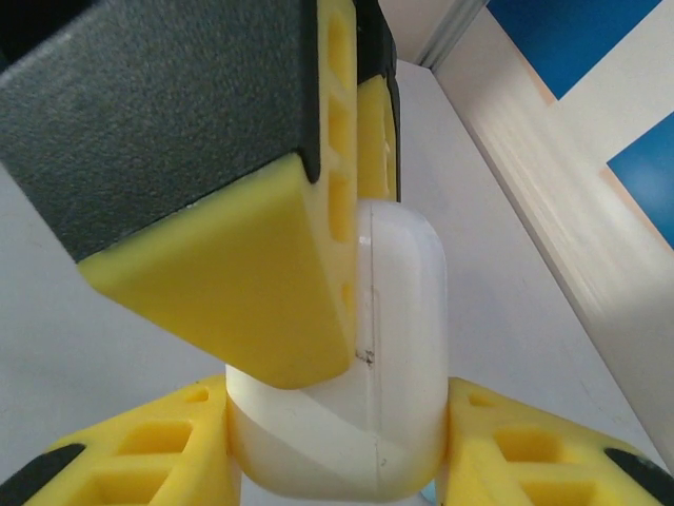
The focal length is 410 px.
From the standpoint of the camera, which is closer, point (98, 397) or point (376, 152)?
point (376, 152)

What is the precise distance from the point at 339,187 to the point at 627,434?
1.842ft

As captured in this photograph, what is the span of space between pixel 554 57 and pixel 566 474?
0.71m

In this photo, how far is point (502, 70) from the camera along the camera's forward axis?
69.4 cm

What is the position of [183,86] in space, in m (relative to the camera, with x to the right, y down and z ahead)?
(-0.019, -0.021, 0.052)

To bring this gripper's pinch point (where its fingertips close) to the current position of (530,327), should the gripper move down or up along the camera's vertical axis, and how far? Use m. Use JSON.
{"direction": "down", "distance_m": 0.057}

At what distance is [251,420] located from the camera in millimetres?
76

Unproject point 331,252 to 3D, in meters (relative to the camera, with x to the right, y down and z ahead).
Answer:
(0.000, 0.000, 0.061)

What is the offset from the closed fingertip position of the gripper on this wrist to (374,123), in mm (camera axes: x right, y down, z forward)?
(8, -65, 6)

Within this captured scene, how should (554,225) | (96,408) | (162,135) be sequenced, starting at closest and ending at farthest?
(162,135), (96,408), (554,225)

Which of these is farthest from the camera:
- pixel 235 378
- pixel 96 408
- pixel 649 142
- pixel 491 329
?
pixel 649 142

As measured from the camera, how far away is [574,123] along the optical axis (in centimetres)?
58.7

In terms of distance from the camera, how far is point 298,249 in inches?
2.20

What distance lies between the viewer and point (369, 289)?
0.239 feet

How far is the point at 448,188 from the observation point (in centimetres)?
58.3

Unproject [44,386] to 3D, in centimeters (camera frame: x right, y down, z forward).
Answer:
(-17.7, 8.3, 25.0)

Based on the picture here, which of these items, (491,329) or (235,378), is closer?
(235,378)

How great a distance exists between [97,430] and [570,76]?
71.1 cm

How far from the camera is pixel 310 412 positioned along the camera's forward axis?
0.242ft

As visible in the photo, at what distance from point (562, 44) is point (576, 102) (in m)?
0.10

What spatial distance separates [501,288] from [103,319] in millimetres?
431

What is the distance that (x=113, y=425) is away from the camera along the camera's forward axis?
69 mm

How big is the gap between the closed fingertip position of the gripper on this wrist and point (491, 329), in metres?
0.41

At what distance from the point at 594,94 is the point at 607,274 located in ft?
0.82

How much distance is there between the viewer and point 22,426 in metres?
0.24

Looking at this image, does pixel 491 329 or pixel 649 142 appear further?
pixel 649 142

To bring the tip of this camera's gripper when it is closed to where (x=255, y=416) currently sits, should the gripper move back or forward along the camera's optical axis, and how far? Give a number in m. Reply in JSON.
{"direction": "back", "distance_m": 0.018}
